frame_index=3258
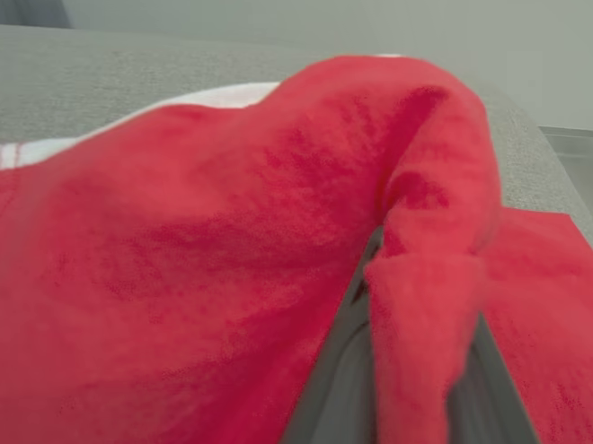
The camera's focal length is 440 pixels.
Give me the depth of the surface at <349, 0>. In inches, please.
23.2 inches.
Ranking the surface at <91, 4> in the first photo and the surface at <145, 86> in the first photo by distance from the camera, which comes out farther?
The surface at <91, 4> in the first photo.
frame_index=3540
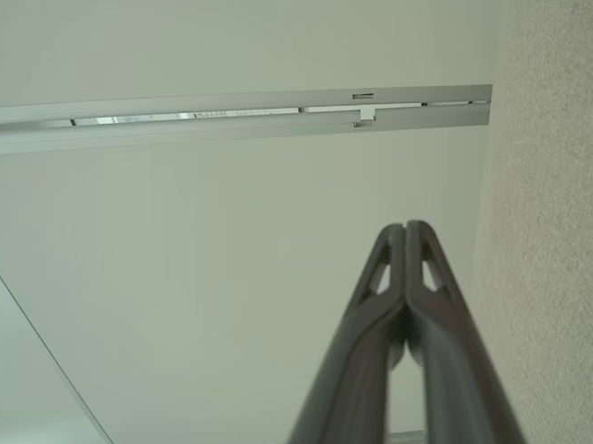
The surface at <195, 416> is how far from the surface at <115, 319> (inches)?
14.7 inches.
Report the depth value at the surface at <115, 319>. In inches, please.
39.8 inches.
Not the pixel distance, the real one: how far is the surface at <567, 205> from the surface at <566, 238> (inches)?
0.8 inches.
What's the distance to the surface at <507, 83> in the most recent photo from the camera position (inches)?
13.2 inches.
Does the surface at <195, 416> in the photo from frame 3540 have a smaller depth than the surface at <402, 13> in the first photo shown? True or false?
False.
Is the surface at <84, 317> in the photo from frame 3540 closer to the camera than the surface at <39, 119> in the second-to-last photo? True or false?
False.
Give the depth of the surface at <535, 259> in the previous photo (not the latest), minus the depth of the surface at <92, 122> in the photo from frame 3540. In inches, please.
-22.2 inches.
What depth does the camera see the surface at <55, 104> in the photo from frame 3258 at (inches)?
10.6 inches.
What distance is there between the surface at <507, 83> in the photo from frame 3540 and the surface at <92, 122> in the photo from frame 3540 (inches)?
25.7 inches.
